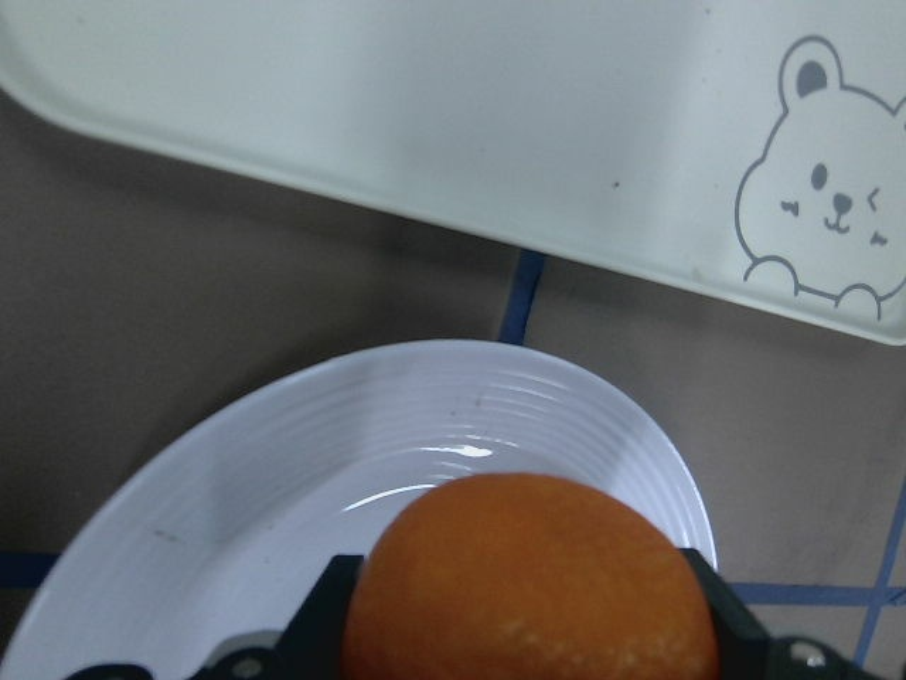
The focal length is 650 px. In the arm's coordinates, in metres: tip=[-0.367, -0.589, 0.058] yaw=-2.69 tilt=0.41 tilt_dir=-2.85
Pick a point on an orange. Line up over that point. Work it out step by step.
Orange: pixel (530, 581)
Going straight down, the gripper lands at: (431, 499)
Gap right in the image ~ -0.008 m (as if seen from straight overhead; perspective puts the point's pixel right of the landing spot)
Gap up in the image ~ 0.014 m (as if seen from straight overhead; perspective puts the point's pixel below the landing spot)
Image right, in the arm's axes = (cos(yaw), sin(yaw)) = (cos(-2.69), sin(-2.69)) = (-0.900, -0.436)
Image up, in the arm's axes = (-sin(yaw), cos(yaw)) = (0.436, -0.900)
Move = gap right * image right + gap up * image up = -0.008 * (-0.900, -0.436) + 0.014 * (0.436, -0.900) = (0.013, -0.009) m
Target = tip + move = (-0.367, -0.589) + (0.013, -0.009) = (-0.354, -0.598) m
Distance to move = sqrt(0.013**2 + (-0.009)**2) = 0.016 m
Lined up already (within 0.02 m)? 0.016 < 0.02, so yes
